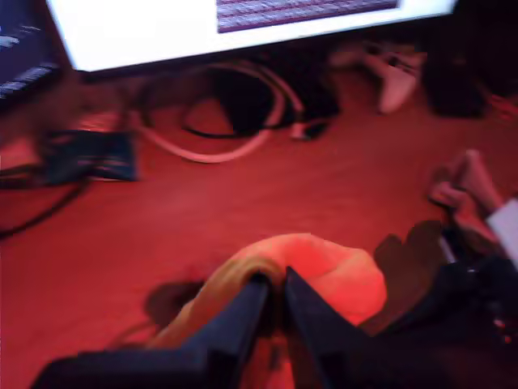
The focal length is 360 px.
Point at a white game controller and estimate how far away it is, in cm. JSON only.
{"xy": [398, 68], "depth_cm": 59.6}
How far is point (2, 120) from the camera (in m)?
0.426
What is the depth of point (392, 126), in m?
0.593
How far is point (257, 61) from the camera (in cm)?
59.8
